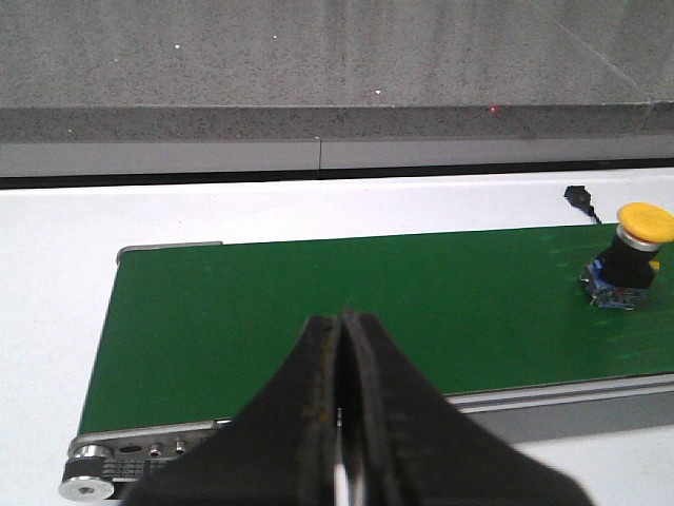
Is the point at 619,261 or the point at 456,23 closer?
the point at 619,261

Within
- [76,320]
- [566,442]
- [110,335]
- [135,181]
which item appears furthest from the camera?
[135,181]

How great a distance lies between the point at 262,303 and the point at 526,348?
0.599ft

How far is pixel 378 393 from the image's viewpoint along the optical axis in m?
0.081

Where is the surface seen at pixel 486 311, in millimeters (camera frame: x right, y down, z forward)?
(106, 59, 371)

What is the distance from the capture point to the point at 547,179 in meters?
0.627

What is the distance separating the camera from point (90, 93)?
20.82 inches

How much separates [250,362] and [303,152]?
30.8 centimetres

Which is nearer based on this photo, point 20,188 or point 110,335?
point 110,335

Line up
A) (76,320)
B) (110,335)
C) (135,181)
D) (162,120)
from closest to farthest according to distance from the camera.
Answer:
(110,335) < (76,320) < (162,120) < (135,181)

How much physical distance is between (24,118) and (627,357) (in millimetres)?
558

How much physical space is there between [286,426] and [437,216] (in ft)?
1.664

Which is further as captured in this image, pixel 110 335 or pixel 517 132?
pixel 517 132

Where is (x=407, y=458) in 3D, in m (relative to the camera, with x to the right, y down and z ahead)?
(0.008, 0.028, 0.063)

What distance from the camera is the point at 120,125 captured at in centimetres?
52.6

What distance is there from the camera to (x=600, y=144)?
63.2cm

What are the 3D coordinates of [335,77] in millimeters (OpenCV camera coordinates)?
(-3, -174, 593)

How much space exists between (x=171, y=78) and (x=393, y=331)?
0.383m

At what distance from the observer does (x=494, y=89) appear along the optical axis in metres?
0.588

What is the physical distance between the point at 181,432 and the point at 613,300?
0.303 metres

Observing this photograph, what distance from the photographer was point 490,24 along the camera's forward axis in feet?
2.485

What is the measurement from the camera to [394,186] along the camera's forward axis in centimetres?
60.2

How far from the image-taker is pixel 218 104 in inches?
20.76
